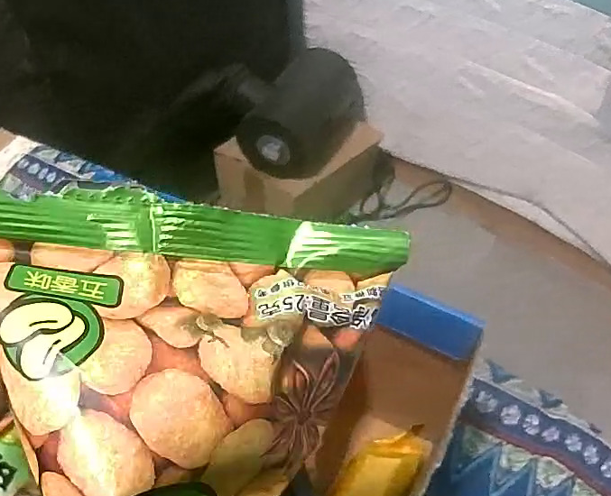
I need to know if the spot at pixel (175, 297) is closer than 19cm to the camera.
Yes.
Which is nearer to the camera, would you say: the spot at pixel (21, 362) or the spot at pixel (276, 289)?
The spot at pixel (21, 362).
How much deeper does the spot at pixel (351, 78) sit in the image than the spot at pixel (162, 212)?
Approx. 79.8cm.
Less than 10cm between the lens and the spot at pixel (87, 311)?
Yes.
